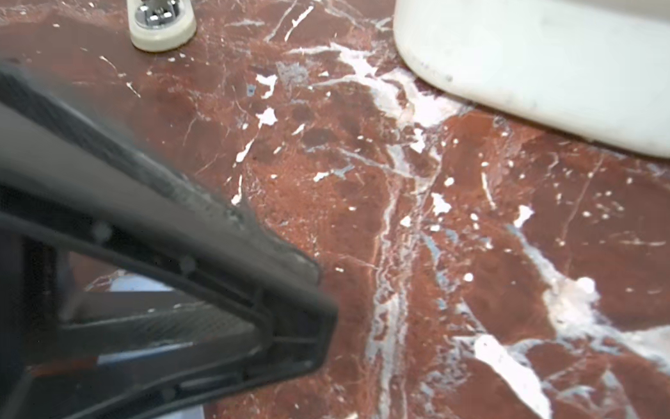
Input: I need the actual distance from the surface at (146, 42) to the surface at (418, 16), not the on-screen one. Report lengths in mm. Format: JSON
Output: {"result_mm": 134}
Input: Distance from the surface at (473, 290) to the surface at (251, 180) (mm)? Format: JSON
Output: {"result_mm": 90}
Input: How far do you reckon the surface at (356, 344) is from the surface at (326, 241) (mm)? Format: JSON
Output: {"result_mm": 38}
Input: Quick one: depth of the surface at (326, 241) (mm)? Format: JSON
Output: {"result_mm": 167}
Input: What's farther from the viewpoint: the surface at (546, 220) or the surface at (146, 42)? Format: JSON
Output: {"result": "surface at (146, 42)"}
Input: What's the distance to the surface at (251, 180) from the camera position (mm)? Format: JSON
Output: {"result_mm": 181}
